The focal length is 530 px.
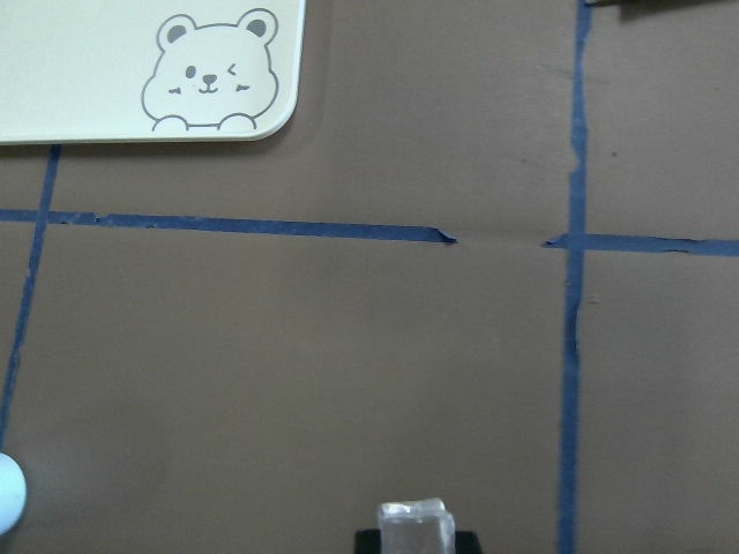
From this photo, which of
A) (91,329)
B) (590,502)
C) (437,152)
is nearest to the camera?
(590,502)

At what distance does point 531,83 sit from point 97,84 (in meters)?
0.336

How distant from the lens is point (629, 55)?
346 mm

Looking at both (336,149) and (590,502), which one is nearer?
(590,502)

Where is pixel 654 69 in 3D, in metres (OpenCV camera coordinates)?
(0.182, -0.132, 0.342)

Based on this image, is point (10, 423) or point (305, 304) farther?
point (10, 423)

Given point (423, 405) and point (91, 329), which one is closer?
point (423, 405)

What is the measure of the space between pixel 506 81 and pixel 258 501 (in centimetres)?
32.3

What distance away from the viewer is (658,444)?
305 millimetres

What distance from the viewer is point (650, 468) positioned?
0.304 metres

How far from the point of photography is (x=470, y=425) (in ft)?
1.074

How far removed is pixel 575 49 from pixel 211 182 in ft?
0.881

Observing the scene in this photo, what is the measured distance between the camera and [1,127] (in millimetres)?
439

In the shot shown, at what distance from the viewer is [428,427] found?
332 mm

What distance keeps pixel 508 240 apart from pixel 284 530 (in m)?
0.233

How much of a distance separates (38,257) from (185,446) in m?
0.191

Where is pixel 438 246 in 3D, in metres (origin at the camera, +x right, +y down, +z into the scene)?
(0.044, -0.019, 0.350)

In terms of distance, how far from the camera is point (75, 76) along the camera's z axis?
1.426 feet

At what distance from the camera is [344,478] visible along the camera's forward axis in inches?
13.27

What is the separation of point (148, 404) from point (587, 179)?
331mm

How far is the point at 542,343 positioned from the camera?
1.073ft

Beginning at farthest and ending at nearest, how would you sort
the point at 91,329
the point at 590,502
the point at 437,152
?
the point at 91,329 > the point at 437,152 > the point at 590,502

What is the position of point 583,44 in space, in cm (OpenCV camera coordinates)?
(14.1, -15.3, 35.4)
